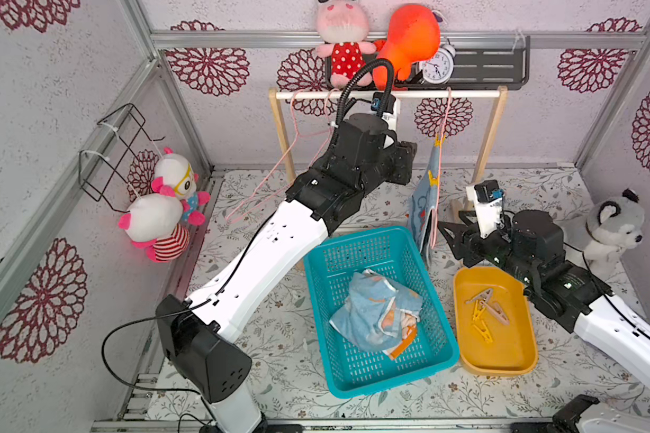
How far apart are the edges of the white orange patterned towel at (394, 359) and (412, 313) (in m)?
0.11
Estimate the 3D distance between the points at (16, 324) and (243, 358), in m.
0.42
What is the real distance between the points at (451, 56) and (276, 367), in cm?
80.3
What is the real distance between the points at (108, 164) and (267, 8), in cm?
48.1
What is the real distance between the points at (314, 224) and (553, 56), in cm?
83.6
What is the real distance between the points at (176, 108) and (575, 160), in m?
1.21
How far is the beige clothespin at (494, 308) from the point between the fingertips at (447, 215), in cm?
31.4
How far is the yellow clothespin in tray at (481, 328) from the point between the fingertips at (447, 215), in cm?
31.5
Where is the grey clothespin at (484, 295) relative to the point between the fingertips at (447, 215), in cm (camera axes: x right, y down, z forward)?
12.5, 19.7, 20.0
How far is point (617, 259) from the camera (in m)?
0.93
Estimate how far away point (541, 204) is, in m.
1.15
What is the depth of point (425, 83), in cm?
93.3
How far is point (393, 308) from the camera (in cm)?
86.4
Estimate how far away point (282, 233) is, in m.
0.49
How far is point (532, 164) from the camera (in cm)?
126.5
